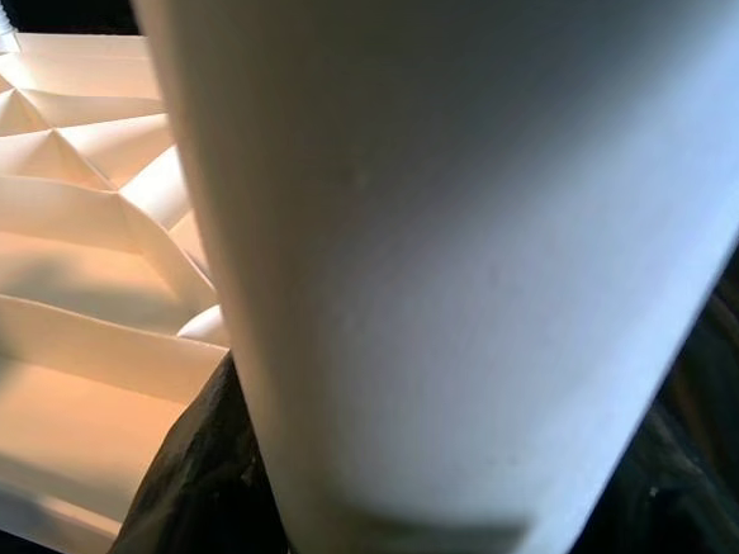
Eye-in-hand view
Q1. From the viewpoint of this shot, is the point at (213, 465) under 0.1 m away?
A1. yes

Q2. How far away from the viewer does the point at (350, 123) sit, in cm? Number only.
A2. 4.2

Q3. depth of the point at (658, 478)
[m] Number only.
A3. 0.058

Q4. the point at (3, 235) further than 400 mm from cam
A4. no

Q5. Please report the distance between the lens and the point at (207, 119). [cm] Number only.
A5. 4.7

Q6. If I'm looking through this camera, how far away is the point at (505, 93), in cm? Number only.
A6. 4.1

